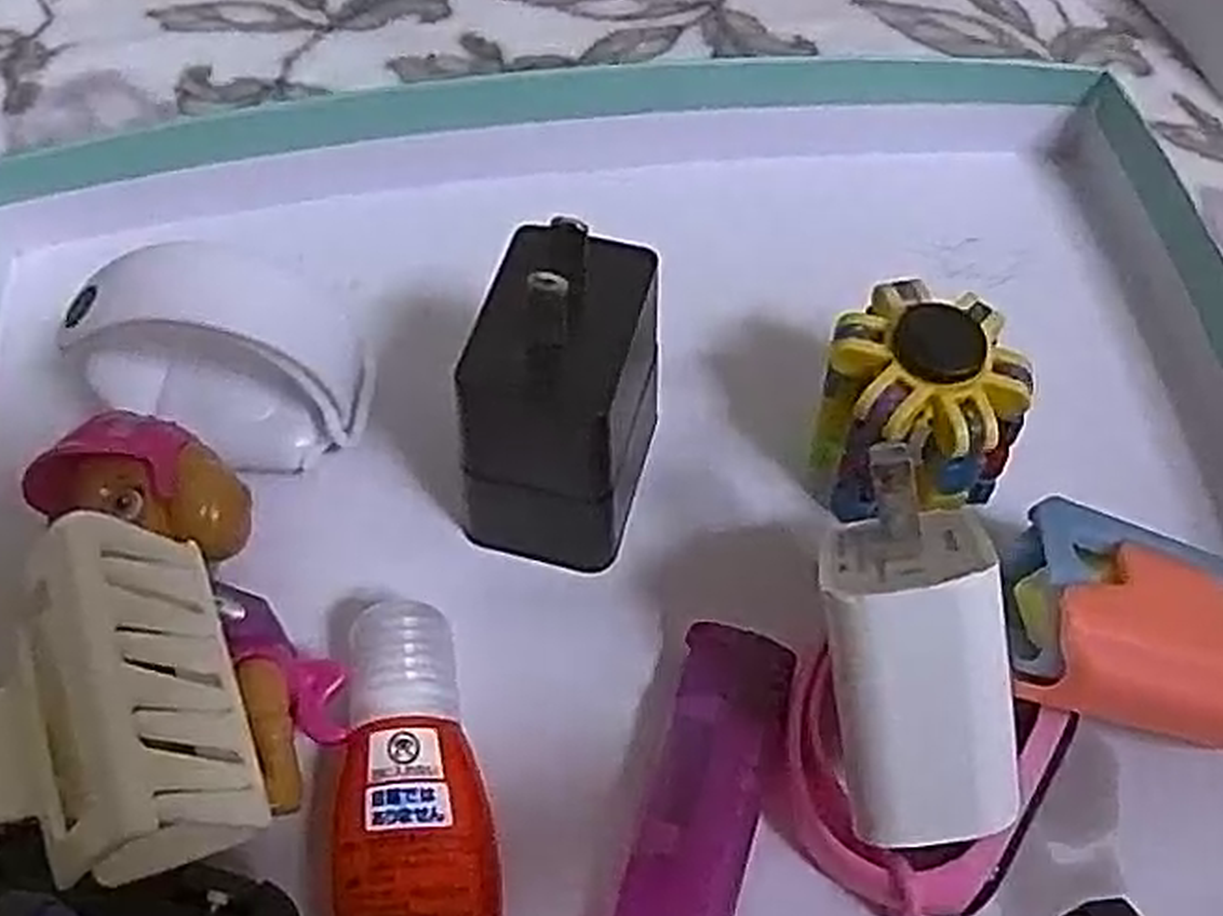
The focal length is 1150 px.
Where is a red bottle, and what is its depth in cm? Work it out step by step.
Position in the image: (404, 859)
Endpoints: (324, 817), (491, 808)
Apparent size = √((491 - 324)² + (817 - 808)²) = 167 px
Real size ≈ 2.8 cm
Depth = focal length · real size / apparent size = 1150 · 2.8 / 167 = 19.3 cm
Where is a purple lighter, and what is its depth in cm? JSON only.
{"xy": [684, 840], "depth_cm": 19.0}
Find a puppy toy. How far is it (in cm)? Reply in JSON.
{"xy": [162, 477], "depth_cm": 19.6}
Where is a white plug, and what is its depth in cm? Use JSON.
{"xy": [916, 700], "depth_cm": 16.0}
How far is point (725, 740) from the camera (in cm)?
19.7
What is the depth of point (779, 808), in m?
0.200
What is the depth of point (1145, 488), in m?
0.230
